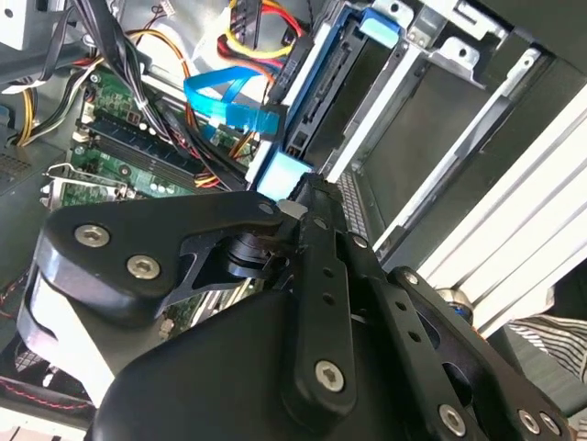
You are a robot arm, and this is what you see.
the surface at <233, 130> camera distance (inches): 13
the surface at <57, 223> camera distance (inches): 3
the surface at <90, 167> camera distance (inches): 13
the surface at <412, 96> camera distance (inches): 12
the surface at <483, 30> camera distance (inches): 6
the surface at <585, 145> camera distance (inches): 13
